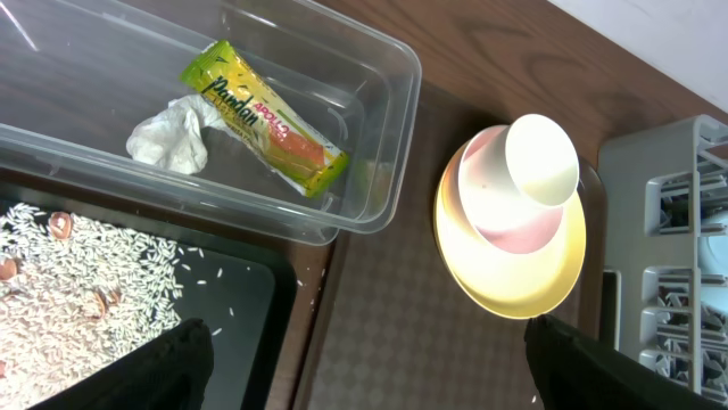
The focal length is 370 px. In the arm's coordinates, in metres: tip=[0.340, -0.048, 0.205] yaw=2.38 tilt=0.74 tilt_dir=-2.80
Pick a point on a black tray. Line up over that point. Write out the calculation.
Black tray: pixel (254, 289)
Where the gripper would land: (261, 296)
Gap right in the image ≈ -0.006 m
Gap up in the image ≈ 0.006 m
Image right, in the arm's axes = (cos(yaw), sin(yaw)) = (cos(2.38), sin(2.38)) = (-0.724, 0.690)
Image up, in the arm's axes = (-sin(yaw), cos(yaw)) = (-0.690, -0.724)
Move = gap right * image right + gap up * image up = -0.006 * (-0.724, 0.690) + 0.006 * (-0.690, -0.724) = (0.000, -0.008) m
Target = tip + move = (0.340, -0.048) + (0.000, -0.008) = (0.340, -0.056) m
Length of the move = sqrt(0.000^2 + (-0.008)^2) = 0.008 m
Lined up already (within 0.02 m)? 0.008 < 0.02, so yes
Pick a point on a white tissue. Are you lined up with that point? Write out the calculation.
White tissue: pixel (165, 146)
Where the gripper would land: (261, 296)
Gap right in the image ≈ -0.074 m
Gap up in the image ≈ 0.101 m
Image right, in the arm's axes = (cos(yaw), sin(yaw)) = (cos(2.38), sin(2.38)) = (-0.724, 0.690)
Image up, in the arm's axes = (-sin(yaw), cos(yaw)) = (-0.690, -0.724)
Move = gap right * image right + gap up * image up = -0.074 * (-0.724, 0.690) + 0.101 * (-0.690, -0.724) = (-0.016, -0.124) m
Target = tip + move = (0.340, -0.048) + (-0.016, -0.124) = (0.324, -0.172) m
Length of the move = sqrt((-0.016)^2 + (-0.124)^2) = 0.125 m
Lined up (within 0.02 m)? 0.125 >= 0.02, so no
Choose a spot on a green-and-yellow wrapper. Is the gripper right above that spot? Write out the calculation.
Green-and-yellow wrapper: pixel (291, 147)
Where the gripper would land: (261, 296)
Gap right in the image ≈ 0.014 m
Gap up in the image ≈ 0.118 m
Image right, in the arm's axes = (cos(yaw), sin(yaw)) = (cos(2.38), sin(2.38)) = (-0.724, 0.690)
Image up, in the arm's axes = (-sin(yaw), cos(yaw)) = (-0.690, -0.724)
Move = gap right * image right + gap up * image up = 0.014 * (-0.724, 0.690) + 0.118 * (-0.690, -0.724) = (-0.092, -0.076) m
Target = tip + move = (0.340, -0.048) + (-0.092, -0.076) = (0.248, -0.124) m
Length of the move = sqrt((-0.092)^2 + (-0.076)^2) = 0.119 m
Lined up (within 0.02 m)? 0.119 >= 0.02, so no
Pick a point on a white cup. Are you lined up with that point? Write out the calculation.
White cup: pixel (519, 165)
Where the gripper would land: (261, 296)
Gap right in the image ≈ 0.182 m
Gap up in the image ≈ 0.105 m
Image right, in the arm's axes = (cos(yaw), sin(yaw)) = (cos(2.38), sin(2.38)) = (-0.724, 0.690)
Image up, in the arm's axes = (-sin(yaw), cos(yaw)) = (-0.690, -0.724)
Move = gap right * image right + gap up * image up = 0.182 * (-0.724, 0.690) + 0.105 * (-0.690, -0.724) = (-0.204, 0.050) m
Target = tip + move = (0.340, -0.048) + (-0.204, 0.050) = (0.136, 0.002) m
Length of the move = sqrt((-0.204)^2 + 0.050^2) = 0.210 m
Lined up (within 0.02 m)? 0.210 >= 0.02, so no
